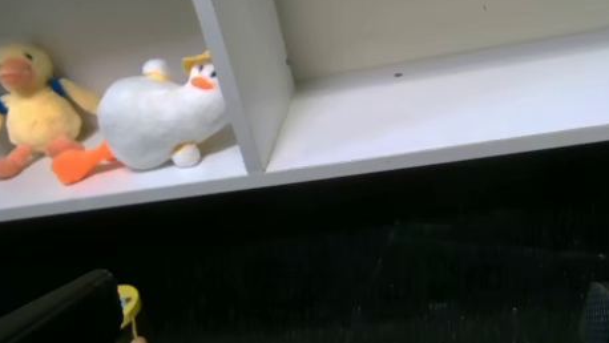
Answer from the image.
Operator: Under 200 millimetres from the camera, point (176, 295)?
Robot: no
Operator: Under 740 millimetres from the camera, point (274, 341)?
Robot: yes
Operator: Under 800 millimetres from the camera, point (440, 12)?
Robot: yes
